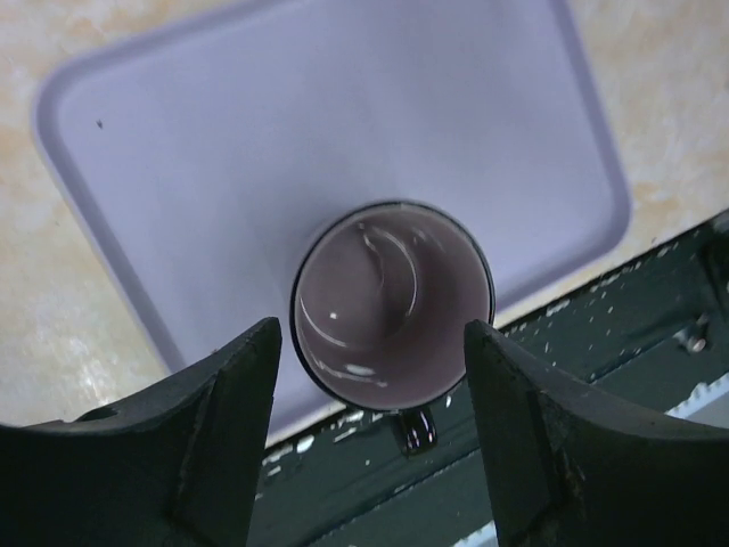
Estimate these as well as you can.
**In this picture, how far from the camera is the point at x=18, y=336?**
~22.7 cm.

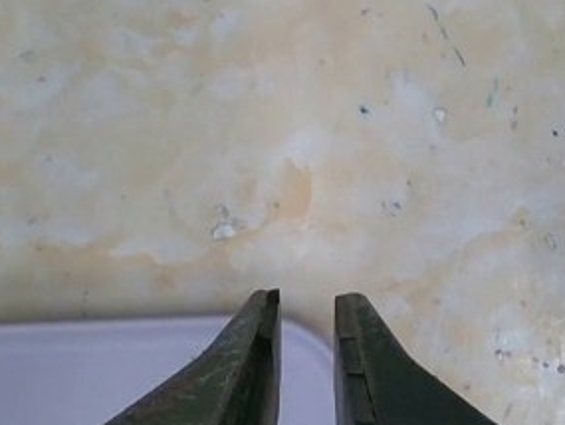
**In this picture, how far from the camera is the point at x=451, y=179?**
~26.1 cm.

